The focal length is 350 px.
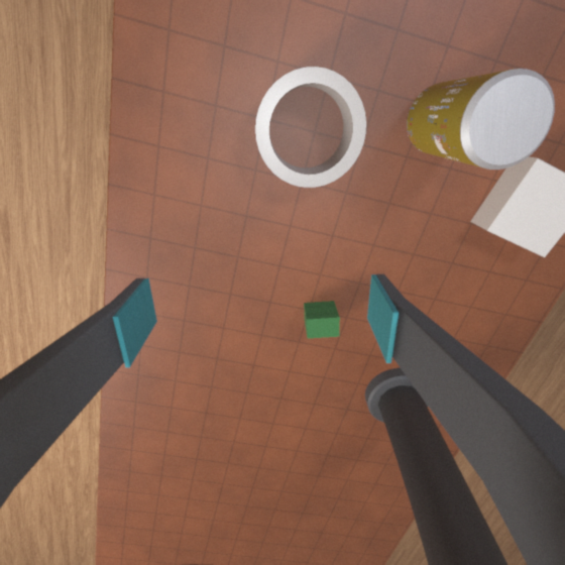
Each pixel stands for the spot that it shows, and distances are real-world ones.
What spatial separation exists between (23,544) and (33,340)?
49.04 inches

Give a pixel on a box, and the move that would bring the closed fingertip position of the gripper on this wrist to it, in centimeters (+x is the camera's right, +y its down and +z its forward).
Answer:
(527, 206), offset (26.2, -8.6, 20.1)

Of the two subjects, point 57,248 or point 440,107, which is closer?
point 440,107

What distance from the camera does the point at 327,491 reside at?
61.1 centimetres

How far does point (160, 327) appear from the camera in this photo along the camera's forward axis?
45.8cm

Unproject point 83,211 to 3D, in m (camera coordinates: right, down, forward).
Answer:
(-0.578, -0.206, 1.025)

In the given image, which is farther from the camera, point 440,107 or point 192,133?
point 192,133

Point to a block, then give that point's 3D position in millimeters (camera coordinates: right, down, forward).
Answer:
[321,319], at (45, 43, 412)

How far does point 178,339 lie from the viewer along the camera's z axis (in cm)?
46.7

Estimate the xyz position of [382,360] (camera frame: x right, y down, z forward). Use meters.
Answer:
(0.140, 0.109, 0.492)

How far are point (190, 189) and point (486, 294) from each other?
0.385m

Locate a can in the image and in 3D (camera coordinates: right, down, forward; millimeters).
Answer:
(483, 118), at (142, -115, 249)

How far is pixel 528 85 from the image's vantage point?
0.241m

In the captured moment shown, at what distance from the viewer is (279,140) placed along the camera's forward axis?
365 mm

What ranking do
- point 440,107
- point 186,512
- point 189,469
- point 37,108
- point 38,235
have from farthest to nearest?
1. point 38,235
2. point 37,108
3. point 186,512
4. point 189,469
5. point 440,107

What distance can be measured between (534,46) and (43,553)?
2.540 m

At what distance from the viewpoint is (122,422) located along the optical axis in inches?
20.78

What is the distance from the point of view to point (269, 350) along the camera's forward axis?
1.571 ft

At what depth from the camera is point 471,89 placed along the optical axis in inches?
9.99

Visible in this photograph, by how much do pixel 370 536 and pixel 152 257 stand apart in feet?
2.149
